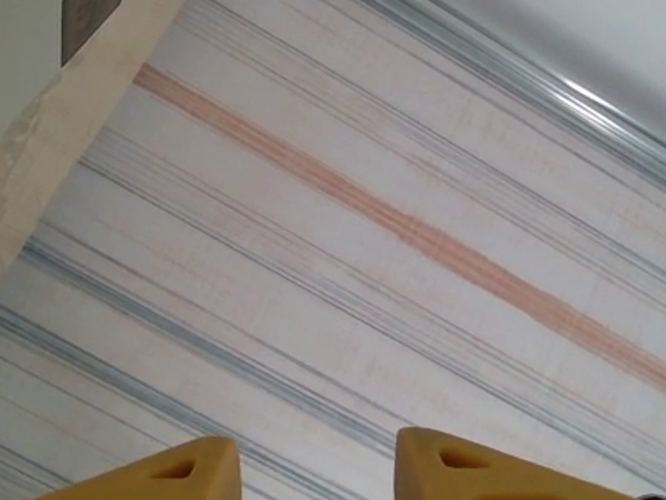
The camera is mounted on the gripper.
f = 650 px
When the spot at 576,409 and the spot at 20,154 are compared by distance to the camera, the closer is the spot at 20,154.
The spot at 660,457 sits 80.8 centimeters from the camera.
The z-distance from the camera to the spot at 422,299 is 75.7 centimeters.
